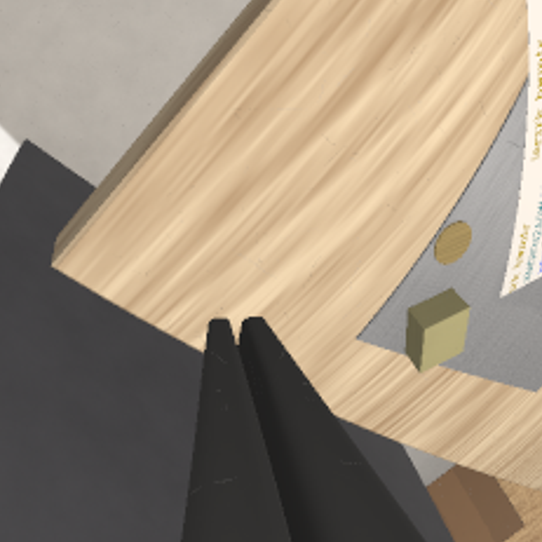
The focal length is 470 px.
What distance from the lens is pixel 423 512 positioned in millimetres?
844

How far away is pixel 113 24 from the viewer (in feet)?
2.222

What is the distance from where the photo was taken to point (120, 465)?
16.09 inches

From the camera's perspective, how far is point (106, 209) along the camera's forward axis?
0.170 metres

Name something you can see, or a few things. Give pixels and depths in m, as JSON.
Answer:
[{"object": "block", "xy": [437, 329], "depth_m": 0.240}, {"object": "coin", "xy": [451, 242], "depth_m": 0.233}]

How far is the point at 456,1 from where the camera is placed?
168mm

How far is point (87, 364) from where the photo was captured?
0.475 metres
